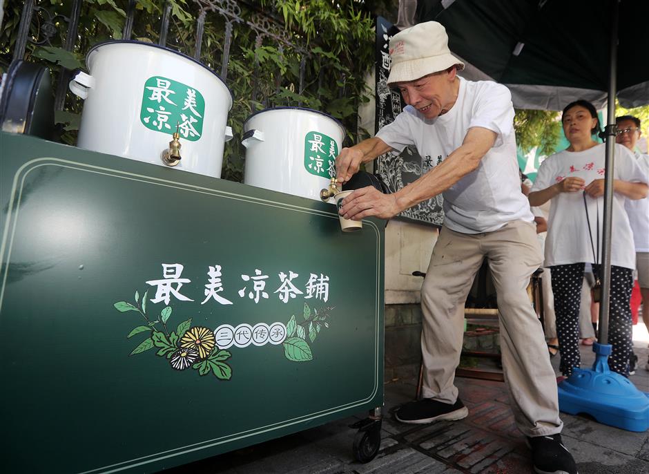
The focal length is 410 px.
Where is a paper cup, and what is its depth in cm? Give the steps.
Position in the image: (343, 221)
Endpoints: (338, 193), (352, 231)
Apparent size = sqrt((352 - 338)^2 + (231 - 193)^2) = 40 px
Actual size: about 11.3 cm
Distance from the camera = focal length * actual size / apparent size = 410 * 11.3 / 40 = 115.8 cm
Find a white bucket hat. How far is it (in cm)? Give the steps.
Position in the image: (420, 52)
Endpoints: (390, 67), (447, 40)
Apparent size = sqrt((447 - 390)^2 + (67 - 40)^2) = 63 px
Actual size: about 20.7 cm
Distance from the camera = focal length * actual size / apparent size = 410 * 20.7 / 63 = 134.7 cm
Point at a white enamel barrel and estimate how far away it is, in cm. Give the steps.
Position in the image: (152, 106)
Endpoints: (75, 77), (231, 136)
Apparent size = sqrt((231 - 75)^2 + (136 - 77)^2) = 167 px
Actual size: about 37.9 cm
Distance from the camera = focal length * actual size / apparent size = 410 * 37.9 / 167 = 93.0 cm
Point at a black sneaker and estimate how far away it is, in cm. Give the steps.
Position in the image: (430, 411)
Endpoints: (394, 413), (468, 410)
Apparent size = sqrt((468 - 394)^2 + (413 - 410)^2) = 74 px
Actual size: about 27.8 cm
Distance from the camera = focal length * actual size / apparent size = 410 * 27.8 / 74 = 154.0 cm
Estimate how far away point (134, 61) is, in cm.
91.8
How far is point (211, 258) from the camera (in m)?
0.924
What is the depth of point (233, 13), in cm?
175.4
